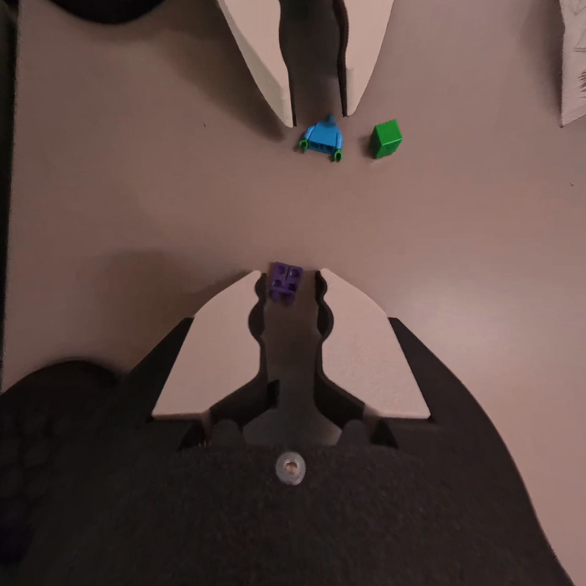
As far as I can tell, the spot at pixel (469,294) is 14 cm from the camera.
As far as I can tell, the spot at pixel (7,0) is 16 cm from the camera.
As far as I can tell, the spot at pixel (106,44) is 16 cm from the camera.
As far as I can tell, the spot at pixel (51,79) is 16 cm from the camera.
As far as I can tell, the spot at pixel (44,129) is 16 cm from the camera.
As far as I can tell, the spot at pixel (180,90) is 15 cm from the camera.
The spot at pixel (351,39) appears at a camera distance of 11 cm.
The distance from the spot at pixel (469,294) to the spot at pixel (180,90) is 21 cm.
